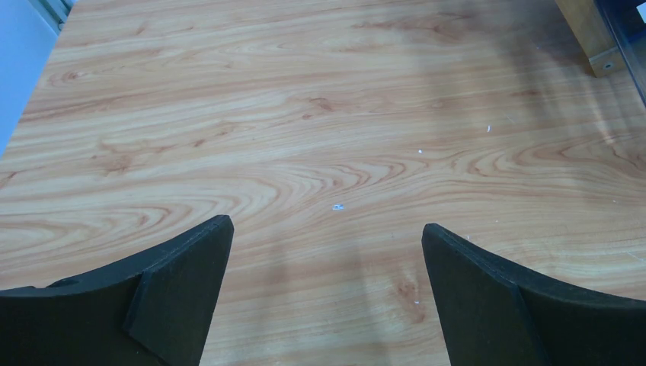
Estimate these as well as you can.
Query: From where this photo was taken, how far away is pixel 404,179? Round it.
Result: Around 25cm.
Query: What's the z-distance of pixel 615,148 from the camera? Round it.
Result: It's about 26cm away.
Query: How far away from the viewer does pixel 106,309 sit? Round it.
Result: The depth is 7cm.
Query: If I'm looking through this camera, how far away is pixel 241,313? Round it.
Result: Around 21cm.
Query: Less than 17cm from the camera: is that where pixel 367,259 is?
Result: nope
